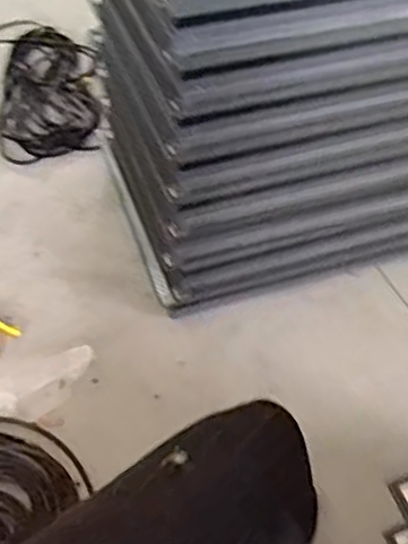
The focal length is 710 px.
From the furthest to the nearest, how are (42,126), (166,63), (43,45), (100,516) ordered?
(43,45) > (42,126) > (166,63) > (100,516)

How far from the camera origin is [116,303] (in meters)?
1.270

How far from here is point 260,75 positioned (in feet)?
3.223

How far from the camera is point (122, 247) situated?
1.341 m

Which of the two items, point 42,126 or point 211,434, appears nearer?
point 211,434

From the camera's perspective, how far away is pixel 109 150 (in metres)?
1.554

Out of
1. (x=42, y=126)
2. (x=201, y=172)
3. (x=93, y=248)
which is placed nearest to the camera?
(x=201, y=172)

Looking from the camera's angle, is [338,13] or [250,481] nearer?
[250,481]

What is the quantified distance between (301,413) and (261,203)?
0.386 meters

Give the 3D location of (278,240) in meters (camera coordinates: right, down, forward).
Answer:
(0.131, -0.056, 1.252)

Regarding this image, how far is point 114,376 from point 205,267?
23.4 centimetres

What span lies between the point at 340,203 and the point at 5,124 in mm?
834

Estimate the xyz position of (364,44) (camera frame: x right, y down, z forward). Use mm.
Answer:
(235, -332, 1021)

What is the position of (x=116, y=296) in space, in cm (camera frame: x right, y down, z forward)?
(-15.4, 4.3, 128.0)

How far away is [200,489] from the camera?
1.816 feet

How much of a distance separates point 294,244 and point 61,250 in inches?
17.83

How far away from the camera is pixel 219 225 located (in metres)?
1.162

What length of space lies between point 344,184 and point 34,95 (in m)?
0.863

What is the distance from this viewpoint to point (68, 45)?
1.779 metres

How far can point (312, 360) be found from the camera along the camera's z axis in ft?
4.276

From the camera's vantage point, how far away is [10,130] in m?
1.631

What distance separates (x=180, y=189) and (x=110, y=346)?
1.022 ft

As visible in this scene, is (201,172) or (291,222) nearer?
(201,172)
